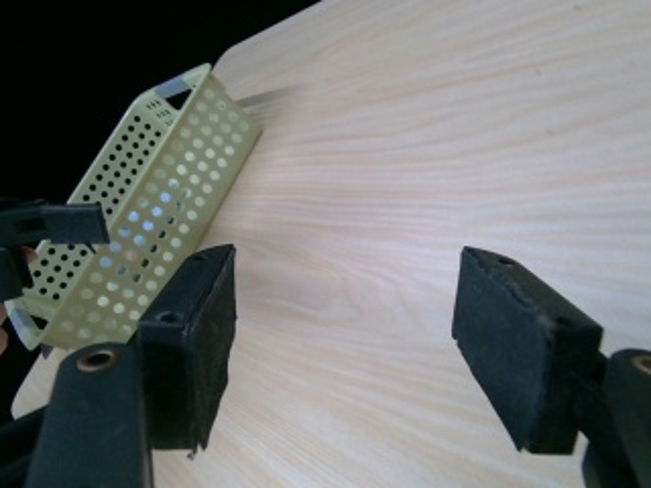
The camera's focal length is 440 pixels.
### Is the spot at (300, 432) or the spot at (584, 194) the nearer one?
The spot at (584, 194), by the look of it.

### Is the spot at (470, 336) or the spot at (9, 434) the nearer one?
The spot at (9, 434), by the look of it.

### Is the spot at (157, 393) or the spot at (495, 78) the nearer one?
The spot at (157, 393), by the look of it.

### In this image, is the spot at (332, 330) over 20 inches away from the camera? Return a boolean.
false

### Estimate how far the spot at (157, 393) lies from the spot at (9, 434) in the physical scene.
Just about 0.8 inches.

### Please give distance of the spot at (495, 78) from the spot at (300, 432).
Looks like 9.4 inches.

